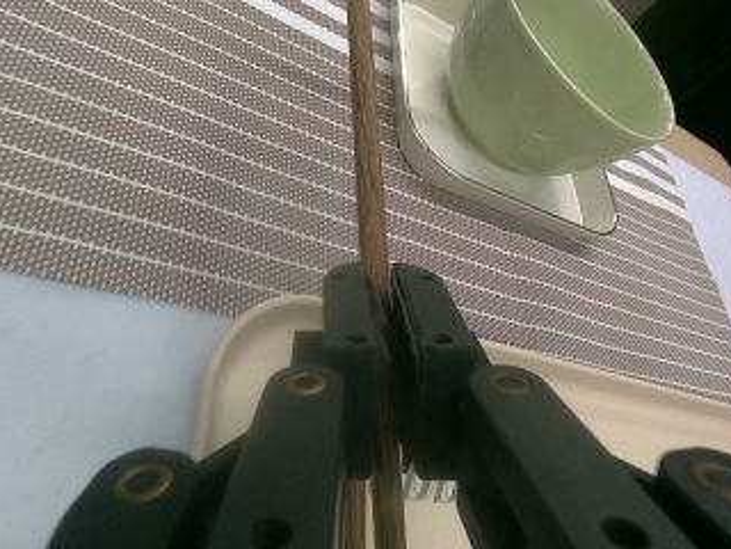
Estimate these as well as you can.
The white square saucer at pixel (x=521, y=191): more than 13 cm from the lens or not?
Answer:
yes
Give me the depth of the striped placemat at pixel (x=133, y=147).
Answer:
around 0.162 m
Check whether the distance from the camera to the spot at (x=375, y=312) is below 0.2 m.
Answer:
yes
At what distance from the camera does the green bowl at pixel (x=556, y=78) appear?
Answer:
around 0.207 m
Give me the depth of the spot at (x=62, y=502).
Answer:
around 0.112 m
